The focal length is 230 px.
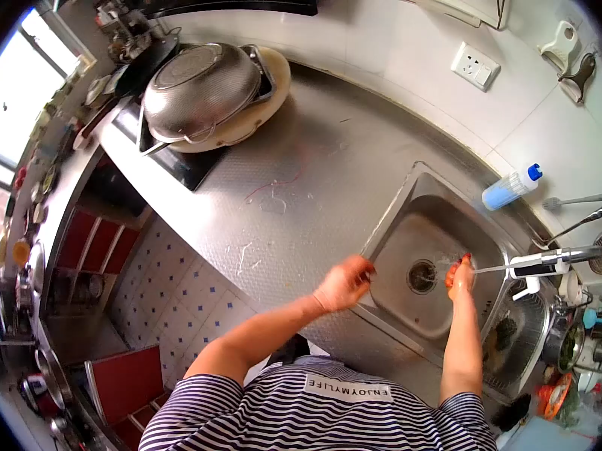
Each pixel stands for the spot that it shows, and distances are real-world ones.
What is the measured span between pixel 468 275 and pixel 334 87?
2.172 ft

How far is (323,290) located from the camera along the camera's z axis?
394mm

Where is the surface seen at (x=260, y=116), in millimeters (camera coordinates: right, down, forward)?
(-96, -262, 504)

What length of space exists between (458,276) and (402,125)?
1.365ft

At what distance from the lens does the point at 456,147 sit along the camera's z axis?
0.495 metres

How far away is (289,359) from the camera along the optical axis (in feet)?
1.813

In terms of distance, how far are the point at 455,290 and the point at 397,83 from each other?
1.736 feet

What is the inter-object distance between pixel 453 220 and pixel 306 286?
461mm

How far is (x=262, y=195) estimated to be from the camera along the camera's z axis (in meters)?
0.542

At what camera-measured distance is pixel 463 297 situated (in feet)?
1.294

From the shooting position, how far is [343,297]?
377mm

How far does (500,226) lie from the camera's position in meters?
0.452

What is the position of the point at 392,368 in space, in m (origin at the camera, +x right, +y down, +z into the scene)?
(0.209, 0.327, 0.425)

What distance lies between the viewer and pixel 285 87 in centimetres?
52.1

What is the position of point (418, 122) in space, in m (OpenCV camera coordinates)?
(0.314, -0.282, 0.518)

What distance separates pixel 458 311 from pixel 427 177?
328mm

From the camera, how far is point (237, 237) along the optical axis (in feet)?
1.718
